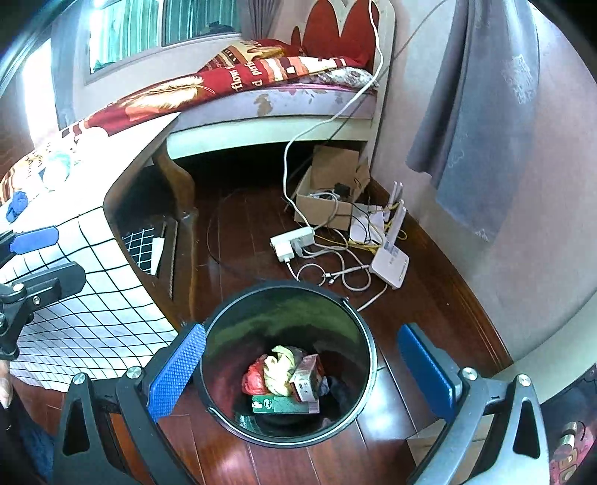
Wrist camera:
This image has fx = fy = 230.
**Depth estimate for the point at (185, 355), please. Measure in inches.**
3.3 inches.

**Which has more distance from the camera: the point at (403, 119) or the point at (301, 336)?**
The point at (403, 119).

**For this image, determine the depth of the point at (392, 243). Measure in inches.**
27.8 inches.

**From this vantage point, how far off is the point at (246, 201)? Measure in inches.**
36.3 inches.

